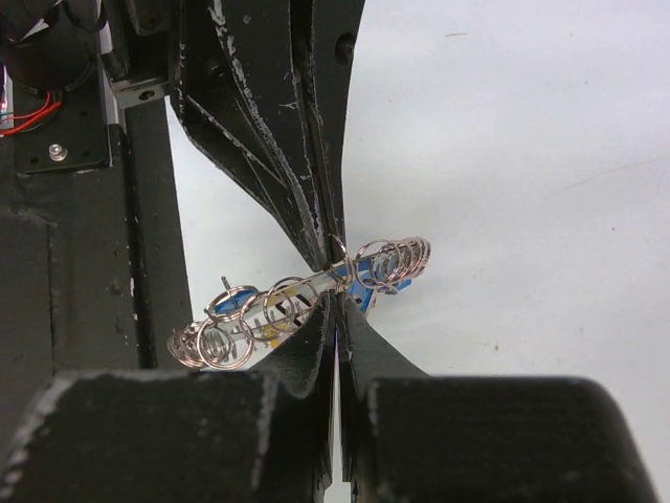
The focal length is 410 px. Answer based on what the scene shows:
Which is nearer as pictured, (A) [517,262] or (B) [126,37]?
(B) [126,37]

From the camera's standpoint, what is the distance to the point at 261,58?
114 millimetres

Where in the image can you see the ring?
(272,302)

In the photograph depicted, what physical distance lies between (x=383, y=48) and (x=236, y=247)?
0.266 metres

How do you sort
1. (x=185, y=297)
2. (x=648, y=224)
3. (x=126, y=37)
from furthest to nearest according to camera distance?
(x=648, y=224) → (x=185, y=297) → (x=126, y=37)

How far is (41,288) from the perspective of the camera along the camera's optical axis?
0.318m

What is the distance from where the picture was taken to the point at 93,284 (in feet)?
1.065

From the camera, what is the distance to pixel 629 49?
1.584 feet

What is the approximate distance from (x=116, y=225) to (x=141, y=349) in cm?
10.5

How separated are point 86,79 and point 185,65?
1.001 ft

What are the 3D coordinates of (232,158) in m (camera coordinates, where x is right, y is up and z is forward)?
(-0.044, 0.039, 0.169)

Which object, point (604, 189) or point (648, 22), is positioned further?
point (648, 22)

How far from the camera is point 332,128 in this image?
141 mm

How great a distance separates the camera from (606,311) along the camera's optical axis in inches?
15.12

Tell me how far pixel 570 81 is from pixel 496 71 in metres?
0.088

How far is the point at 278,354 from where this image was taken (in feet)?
0.294

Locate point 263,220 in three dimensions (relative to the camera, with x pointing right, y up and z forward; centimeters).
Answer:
(-6.8, 3.0, 36.2)

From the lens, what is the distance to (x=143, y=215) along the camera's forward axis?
1.158ft
